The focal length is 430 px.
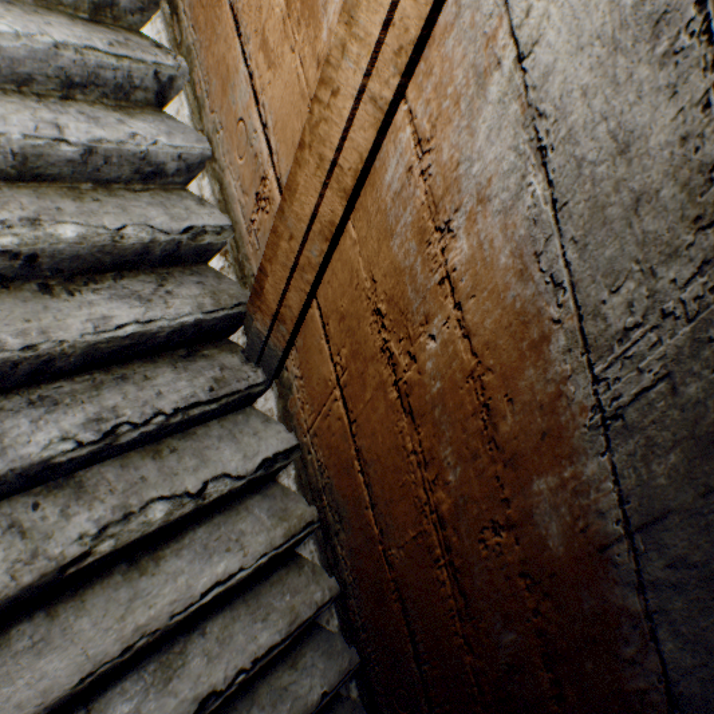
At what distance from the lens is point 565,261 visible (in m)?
0.83

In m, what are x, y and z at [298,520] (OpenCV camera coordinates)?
(-0.22, 0.63, 1.70)

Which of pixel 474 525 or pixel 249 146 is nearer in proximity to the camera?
pixel 474 525

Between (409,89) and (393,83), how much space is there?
0.14 ft

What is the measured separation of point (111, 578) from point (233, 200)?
132 cm

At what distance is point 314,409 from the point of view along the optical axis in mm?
1592

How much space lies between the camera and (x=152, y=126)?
154 cm

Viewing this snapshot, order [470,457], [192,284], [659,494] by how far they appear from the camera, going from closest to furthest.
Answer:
[659,494]
[470,457]
[192,284]

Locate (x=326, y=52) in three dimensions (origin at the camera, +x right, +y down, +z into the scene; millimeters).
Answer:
(-82, -822, 1122)

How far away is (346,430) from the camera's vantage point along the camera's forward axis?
149 cm

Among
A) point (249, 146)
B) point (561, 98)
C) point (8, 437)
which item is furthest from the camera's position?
point (249, 146)

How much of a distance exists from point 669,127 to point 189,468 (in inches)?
60.6

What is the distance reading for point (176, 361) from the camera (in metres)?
1.58

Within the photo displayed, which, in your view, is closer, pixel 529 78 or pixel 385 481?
pixel 529 78

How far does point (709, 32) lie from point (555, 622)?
1239mm

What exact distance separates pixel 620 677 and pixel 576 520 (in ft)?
1.24

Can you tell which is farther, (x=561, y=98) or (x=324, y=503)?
(x=324, y=503)

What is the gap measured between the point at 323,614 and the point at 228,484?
748mm

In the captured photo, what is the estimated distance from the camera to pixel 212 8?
1.42m

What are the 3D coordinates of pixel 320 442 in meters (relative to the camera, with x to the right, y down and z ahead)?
(-0.13, 0.31, 1.62)

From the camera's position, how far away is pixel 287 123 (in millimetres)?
1302

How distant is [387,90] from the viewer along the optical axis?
0.97 metres

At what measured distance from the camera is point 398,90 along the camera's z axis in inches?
38.0
